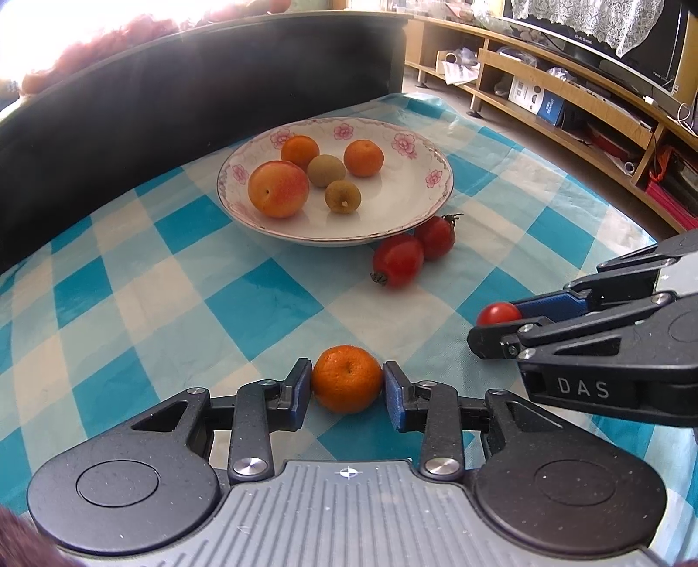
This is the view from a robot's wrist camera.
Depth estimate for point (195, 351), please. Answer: roughly 0.166 m
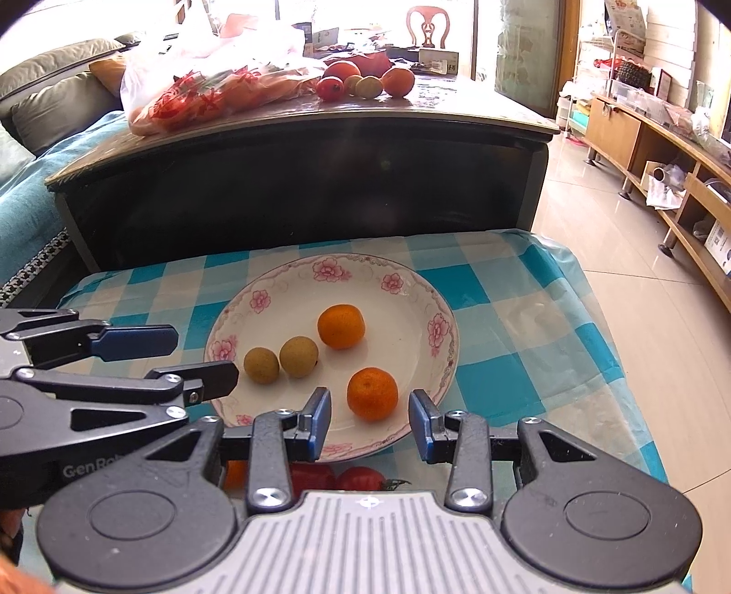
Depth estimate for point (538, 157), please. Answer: roughly 0.275 m
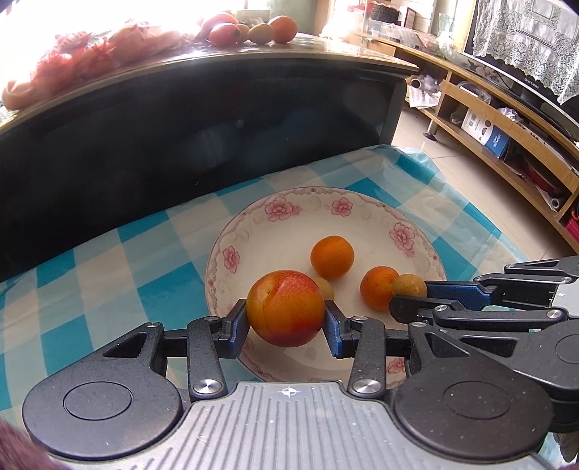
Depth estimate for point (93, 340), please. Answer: roughly 0.158 m
